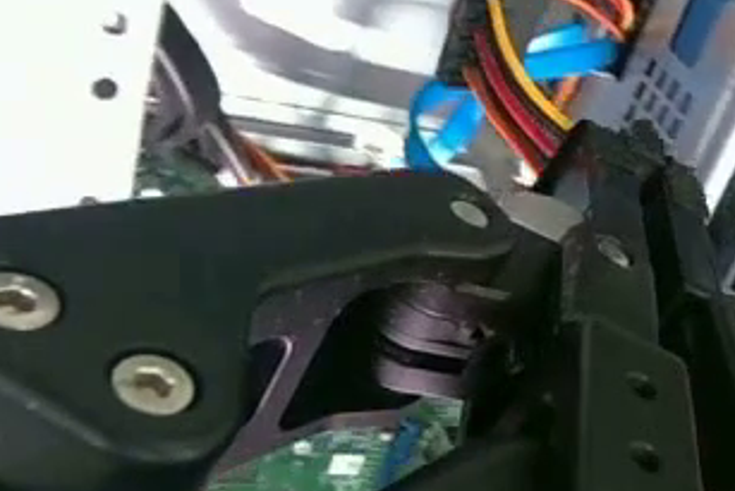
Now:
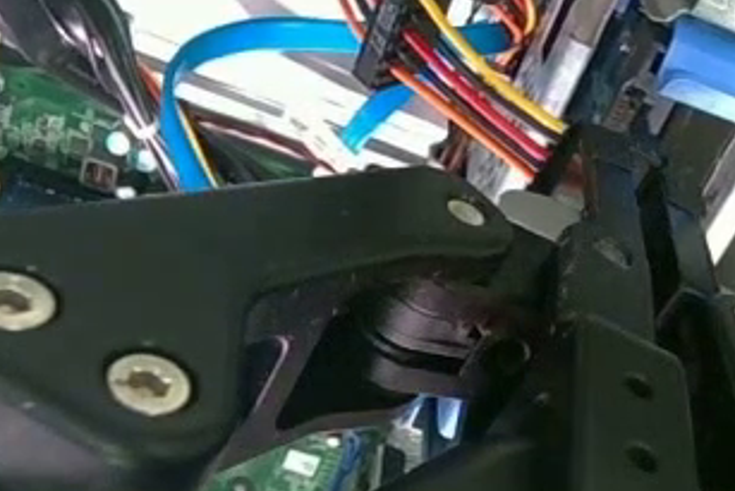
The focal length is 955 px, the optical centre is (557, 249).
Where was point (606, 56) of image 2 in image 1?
out of view
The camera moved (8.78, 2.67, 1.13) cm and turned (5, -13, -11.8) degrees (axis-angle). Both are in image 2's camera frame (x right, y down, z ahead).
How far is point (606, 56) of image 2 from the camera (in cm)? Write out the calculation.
In image 1: out of view, so can't triangulate
Estimated depth ≈ 16.8 cm
